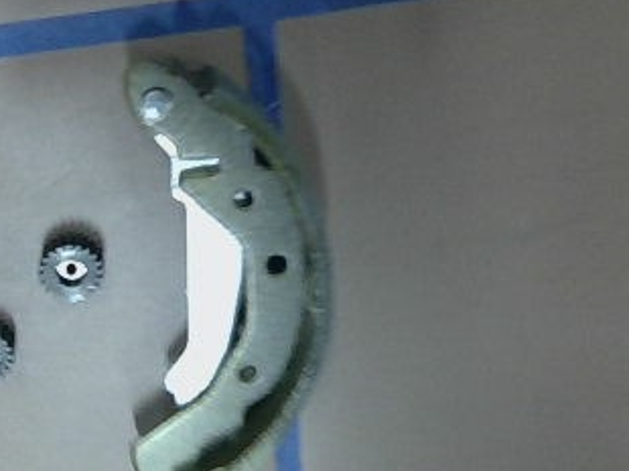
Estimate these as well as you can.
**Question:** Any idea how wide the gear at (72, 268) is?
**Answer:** About 2.1 centimeters.

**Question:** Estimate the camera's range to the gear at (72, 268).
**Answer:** About 32.3 centimeters.

